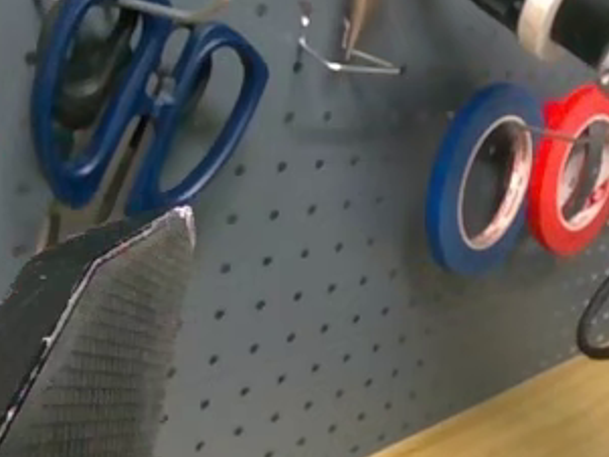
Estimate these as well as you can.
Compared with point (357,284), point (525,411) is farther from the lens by 5 inches.
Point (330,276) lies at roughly 17 inches from the camera.
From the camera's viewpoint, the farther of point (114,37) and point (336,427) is point (336,427).
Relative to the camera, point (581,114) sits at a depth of 19 inches.
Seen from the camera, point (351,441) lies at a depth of 21 inches.
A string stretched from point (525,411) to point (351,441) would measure 6 inches.
